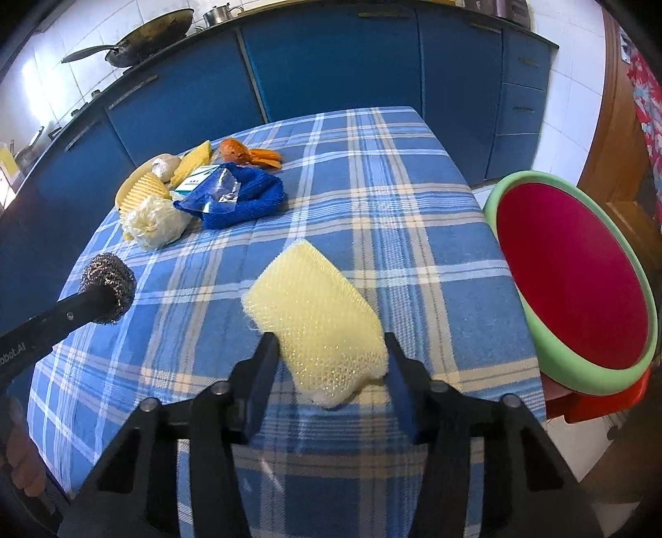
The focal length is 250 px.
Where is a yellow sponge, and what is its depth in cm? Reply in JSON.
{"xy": [329, 333], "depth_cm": 11.2}
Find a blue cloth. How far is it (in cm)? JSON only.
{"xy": [260, 197], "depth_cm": 19.8}
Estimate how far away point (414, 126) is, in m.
0.276
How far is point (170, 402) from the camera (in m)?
0.122
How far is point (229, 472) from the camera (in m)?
0.045
